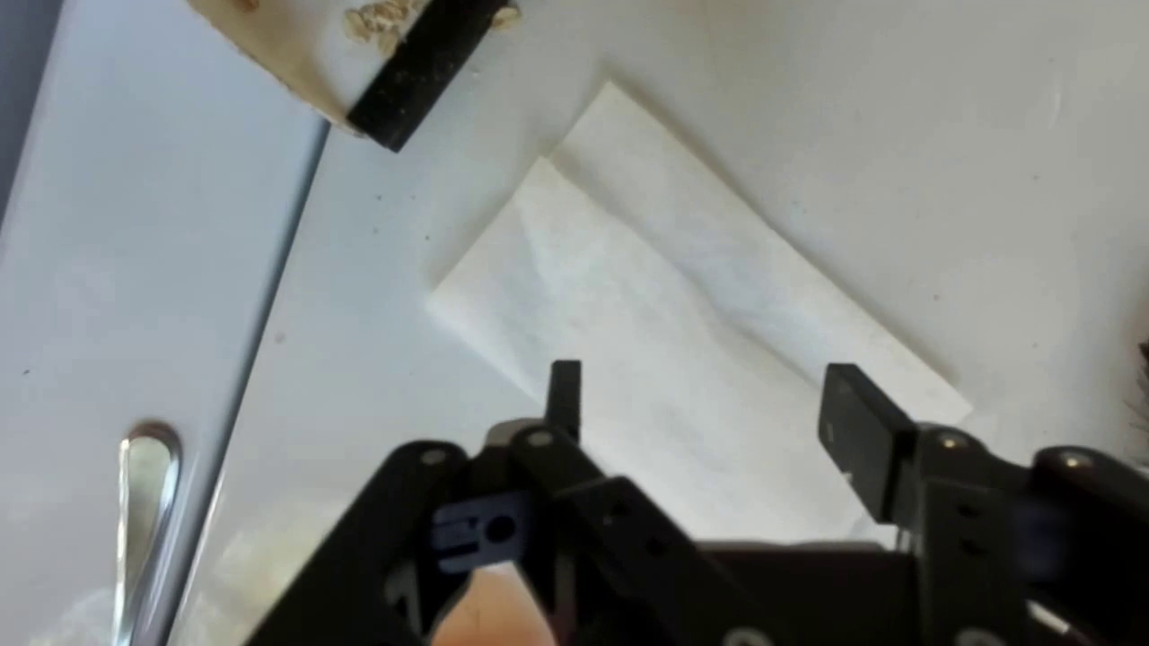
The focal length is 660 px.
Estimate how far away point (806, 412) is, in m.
0.230
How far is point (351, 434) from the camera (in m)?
0.227
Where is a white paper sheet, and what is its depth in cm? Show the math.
Position in the image: (620, 155)
Opposite edges: (724, 318), (790, 245)
Span in pixels = √((790 - 724)² + (318 - 245)²) = 98 px
Physical span ≈ 3.3 cm
Depth = focal length × physical span / span in pixels = 660 × 3.3 / 98 = 22.2 cm
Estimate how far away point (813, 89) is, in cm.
21.7
